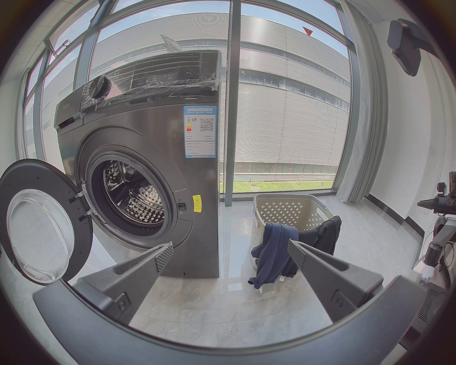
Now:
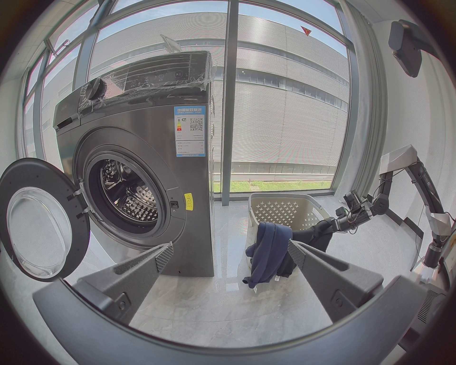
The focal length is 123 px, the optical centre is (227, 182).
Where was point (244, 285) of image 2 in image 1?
[249, 286]
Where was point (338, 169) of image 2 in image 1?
[340, 169]
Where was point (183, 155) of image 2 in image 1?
[193, 156]
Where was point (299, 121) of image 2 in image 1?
[300, 121]
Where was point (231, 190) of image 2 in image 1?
[233, 191]
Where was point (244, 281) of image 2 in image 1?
[249, 282]
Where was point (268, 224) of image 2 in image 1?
[275, 224]
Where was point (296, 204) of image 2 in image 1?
[300, 204]
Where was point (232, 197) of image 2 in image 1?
[235, 197]
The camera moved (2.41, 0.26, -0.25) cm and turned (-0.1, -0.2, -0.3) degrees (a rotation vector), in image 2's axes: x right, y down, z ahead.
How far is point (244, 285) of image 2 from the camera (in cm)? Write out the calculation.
Same point in image 1: (249, 286)
Lens distortion: too large to triangulate
Depth by eye ≈ 49.7 cm
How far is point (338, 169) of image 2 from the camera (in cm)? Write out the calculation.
Same point in image 1: (340, 169)
Lens distortion: too large to triangulate
Depth by eye ≈ 126.5 cm
